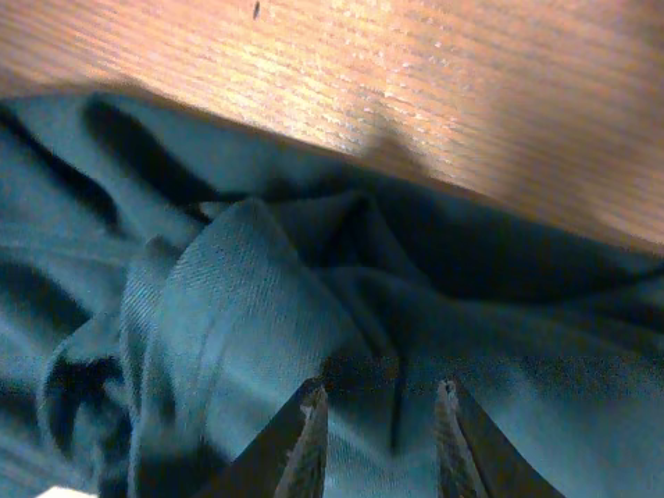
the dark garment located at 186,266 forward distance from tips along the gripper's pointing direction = 3.6 centimeters
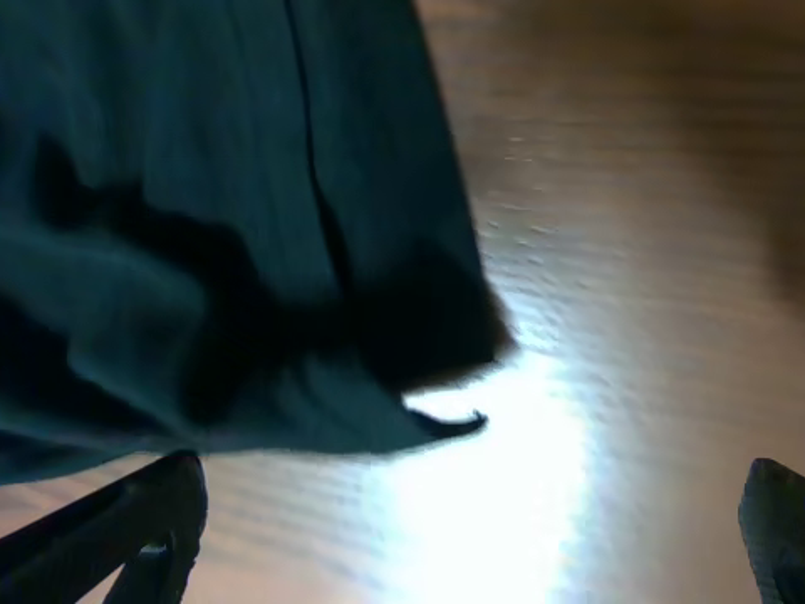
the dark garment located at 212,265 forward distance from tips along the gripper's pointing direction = 6.8 centimeters
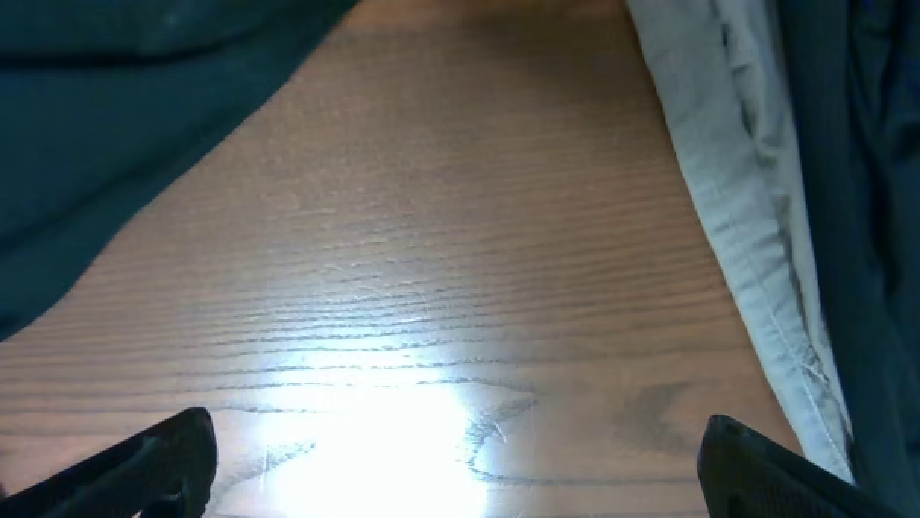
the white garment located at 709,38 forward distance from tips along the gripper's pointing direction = 16.7 centimeters
